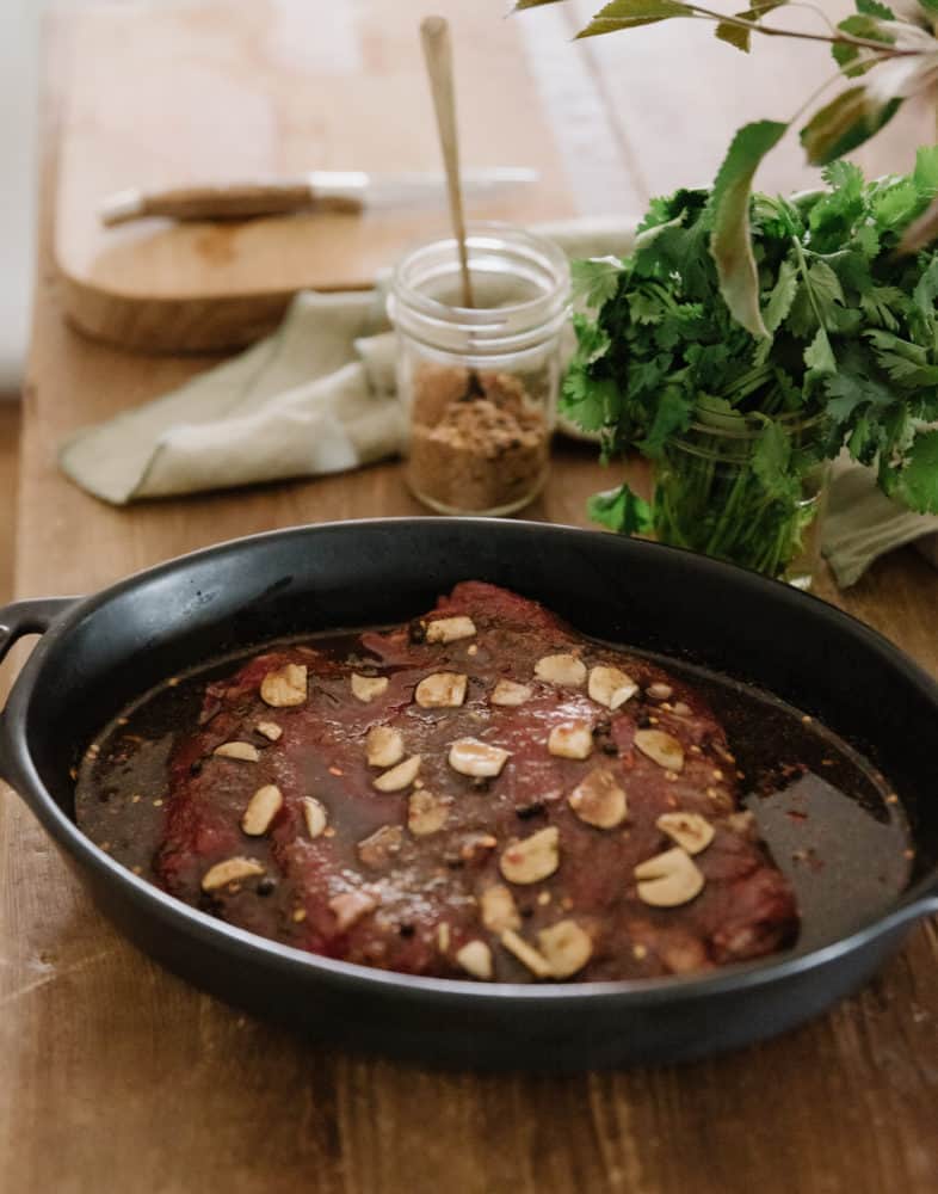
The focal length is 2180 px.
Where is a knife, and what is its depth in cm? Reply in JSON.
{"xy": [307, 195], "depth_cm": 108.9}
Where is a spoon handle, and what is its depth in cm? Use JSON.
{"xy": [446, 129], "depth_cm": 90.0}
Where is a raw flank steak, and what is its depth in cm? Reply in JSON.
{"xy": [470, 806], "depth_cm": 75.8}
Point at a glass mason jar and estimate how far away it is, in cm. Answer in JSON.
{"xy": [479, 367], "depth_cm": 93.4}
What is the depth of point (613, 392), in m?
0.846
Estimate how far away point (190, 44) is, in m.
1.249
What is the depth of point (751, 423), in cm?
82.9
